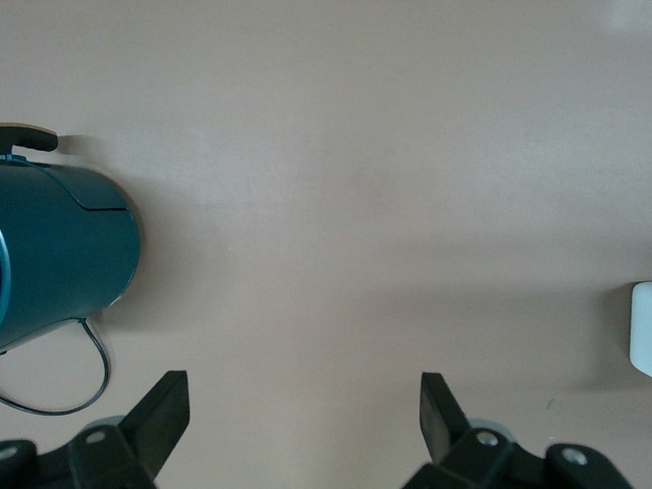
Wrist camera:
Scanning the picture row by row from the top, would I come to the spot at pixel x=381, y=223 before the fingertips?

Yes.

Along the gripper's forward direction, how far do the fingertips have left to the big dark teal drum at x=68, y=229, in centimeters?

29.0 cm.

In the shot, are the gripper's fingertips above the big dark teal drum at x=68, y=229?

No.

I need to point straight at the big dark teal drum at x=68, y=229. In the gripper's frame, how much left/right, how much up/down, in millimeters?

Left by 288 mm, up by 59 mm.

